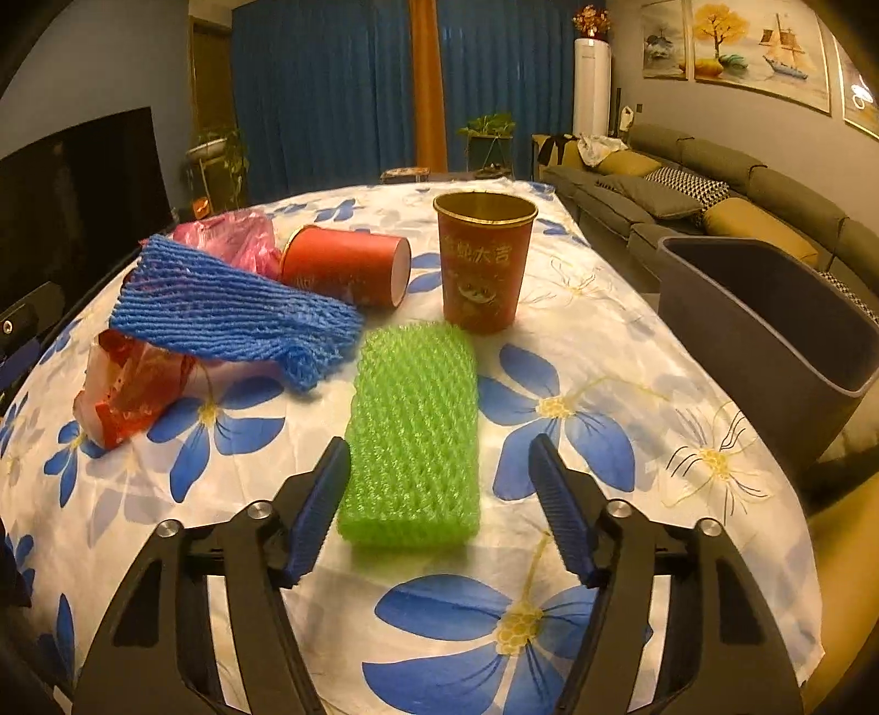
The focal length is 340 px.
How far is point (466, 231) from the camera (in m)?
0.17
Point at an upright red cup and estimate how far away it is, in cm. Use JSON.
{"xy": [483, 264], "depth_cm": 18.5}
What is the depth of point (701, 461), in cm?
13.5
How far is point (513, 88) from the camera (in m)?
2.33
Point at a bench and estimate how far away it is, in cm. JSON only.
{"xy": [577, 341], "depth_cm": 21.4}
